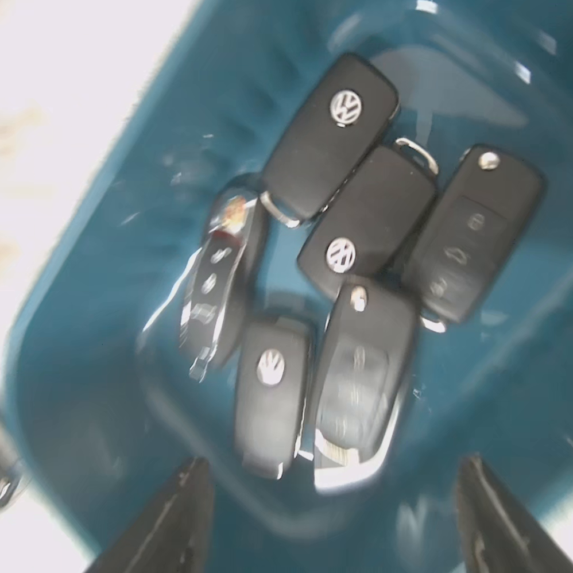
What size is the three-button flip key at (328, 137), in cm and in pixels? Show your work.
Real size ≈ 7.2 cm
Endpoints: (272, 214), (377, 71)
Size in the image = √((377 − 272)² + (214 − 71)²) = 177 px
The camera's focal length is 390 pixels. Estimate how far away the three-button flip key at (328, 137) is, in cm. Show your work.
Distance = focal length × real size ÷ size in the image = 390 × 7.2 ÷ 177 = 15.9 cm
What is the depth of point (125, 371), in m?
0.194
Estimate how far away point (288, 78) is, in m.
0.170
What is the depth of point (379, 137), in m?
0.159
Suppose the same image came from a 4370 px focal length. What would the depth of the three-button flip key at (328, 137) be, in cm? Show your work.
Distance = focal length × real size ÷ size in the image = 4370 × 7.2 ÷ 177 = 177.8 cm
